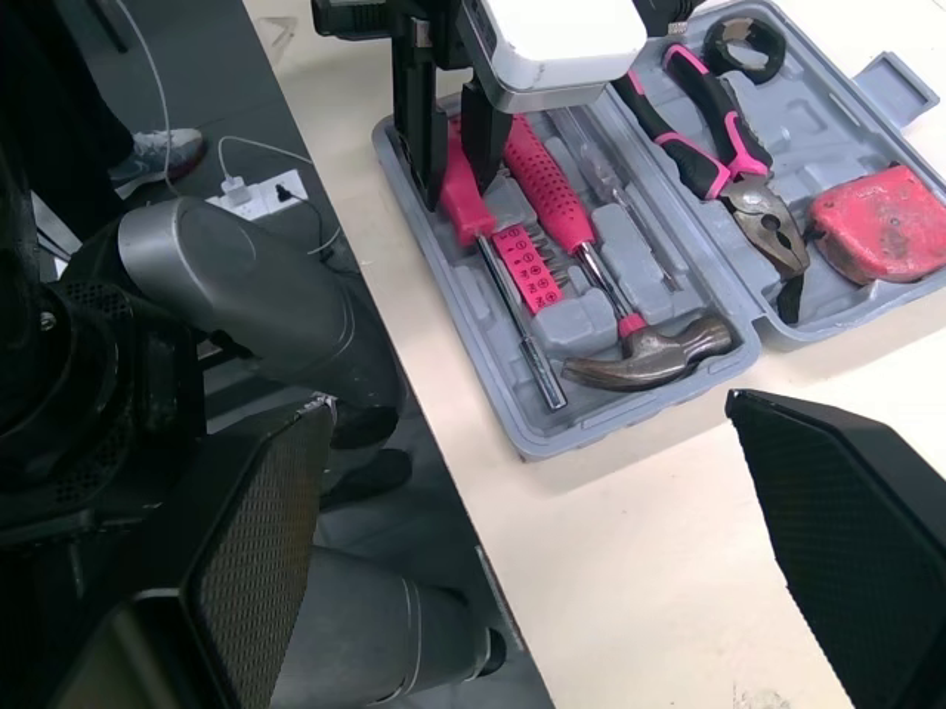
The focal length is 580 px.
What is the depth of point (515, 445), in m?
0.251
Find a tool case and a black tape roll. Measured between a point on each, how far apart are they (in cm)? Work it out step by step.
Tool case: at (829, 129), depth: about 31.8 cm
Black tape roll: at (750, 30), depth: about 34.7 cm
Gap across the image: about 7.7 cm
Depth gap = 34.7 - 31.8 = 2.9 cm
Straight-line distance = sqrt(gap across the image^2 + depth gap^2) = sqrt(7.7^2 + 2.9^2) = 8.2 cm
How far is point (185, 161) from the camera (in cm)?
116.6
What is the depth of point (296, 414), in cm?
8.9
